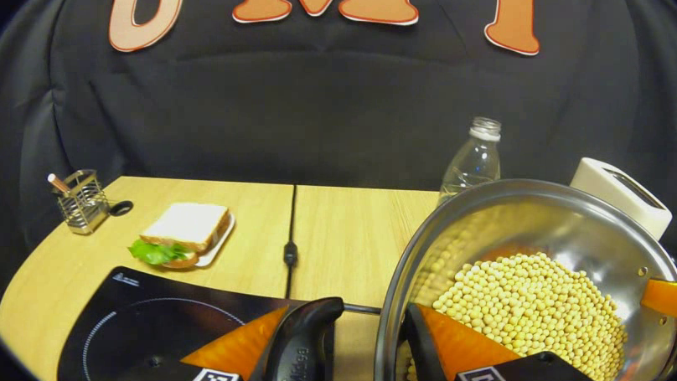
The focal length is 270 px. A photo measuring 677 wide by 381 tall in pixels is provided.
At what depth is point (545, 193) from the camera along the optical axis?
0.19m

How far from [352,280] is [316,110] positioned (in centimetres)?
41.8

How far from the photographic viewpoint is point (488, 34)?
437mm

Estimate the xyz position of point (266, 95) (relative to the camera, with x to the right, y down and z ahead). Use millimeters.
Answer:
(-164, -247, 562)

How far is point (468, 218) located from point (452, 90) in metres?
0.48

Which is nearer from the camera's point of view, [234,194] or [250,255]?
[250,255]

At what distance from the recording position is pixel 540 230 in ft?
0.67

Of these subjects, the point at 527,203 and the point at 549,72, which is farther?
the point at 549,72

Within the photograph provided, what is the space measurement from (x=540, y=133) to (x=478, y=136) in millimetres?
504

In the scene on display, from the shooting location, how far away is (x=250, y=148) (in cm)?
64.8

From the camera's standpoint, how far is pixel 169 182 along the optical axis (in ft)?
2.05

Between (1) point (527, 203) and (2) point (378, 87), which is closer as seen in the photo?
(1) point (527, 203)

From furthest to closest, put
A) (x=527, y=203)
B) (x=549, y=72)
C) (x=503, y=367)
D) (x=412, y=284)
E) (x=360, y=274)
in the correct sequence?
(x=549, y=72) > (x=360, y=274) > (x=527, y=203) > (x=412, y=284) > (x=503, y=367)

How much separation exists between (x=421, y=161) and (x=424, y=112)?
0.469 ft

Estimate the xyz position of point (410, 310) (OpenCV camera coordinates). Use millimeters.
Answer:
(39, 73, 127)

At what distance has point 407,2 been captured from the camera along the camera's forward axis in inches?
16.45

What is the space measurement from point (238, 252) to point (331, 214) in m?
0.20

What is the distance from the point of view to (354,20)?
0.45 meters

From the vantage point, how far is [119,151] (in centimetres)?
67.9

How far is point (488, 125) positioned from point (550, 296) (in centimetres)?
21.8

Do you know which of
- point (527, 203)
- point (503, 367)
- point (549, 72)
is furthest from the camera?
point (549, 72)

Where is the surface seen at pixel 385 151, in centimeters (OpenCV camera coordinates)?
(11.5, -10.9, 63.7)

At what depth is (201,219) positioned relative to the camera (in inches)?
16.26
